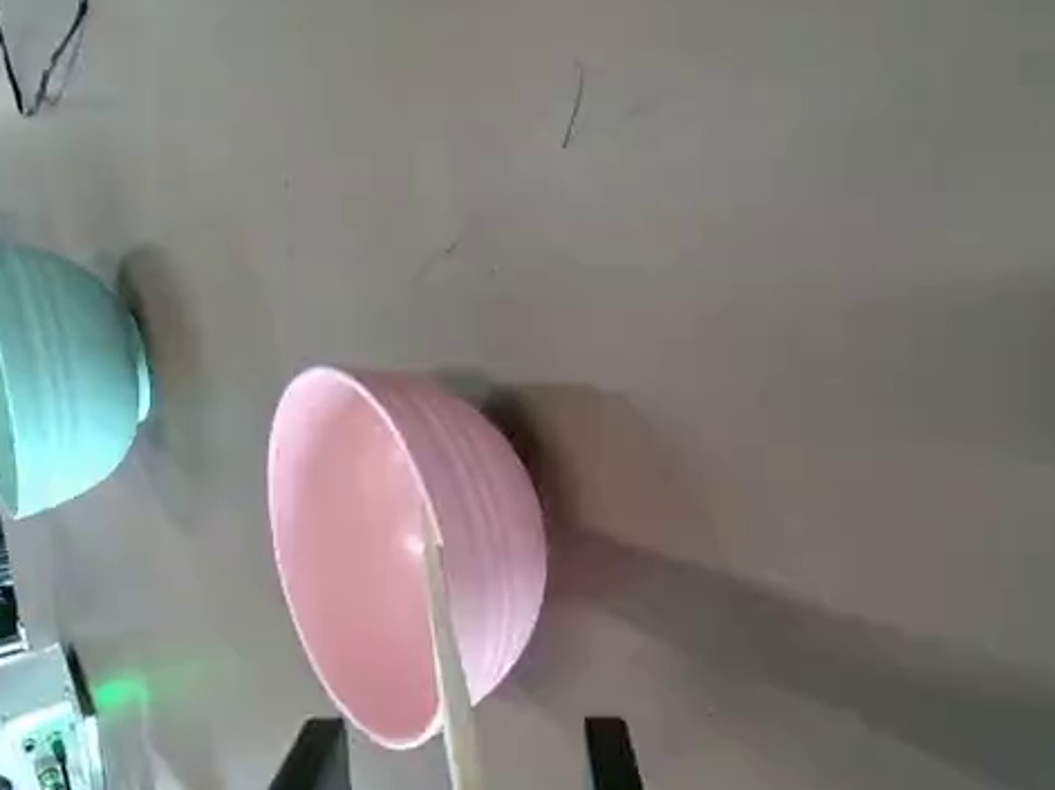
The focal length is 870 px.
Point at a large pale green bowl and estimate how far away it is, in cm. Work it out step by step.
Pixel: (52, 341)
Endpoints: (34, 249), (83, 490)
Apparent size = √((83 − 34)² + (490 − 249)²) = 246 px
True size ≈ 16.4 cm
Depth = focal length × true size / apparent size = 870 × 16.4 / 246 = 58.0 cm
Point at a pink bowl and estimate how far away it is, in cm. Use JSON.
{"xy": [375, 453], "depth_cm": 31.3}
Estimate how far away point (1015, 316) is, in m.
0.157
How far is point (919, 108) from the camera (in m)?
0.164
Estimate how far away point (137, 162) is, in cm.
57.2
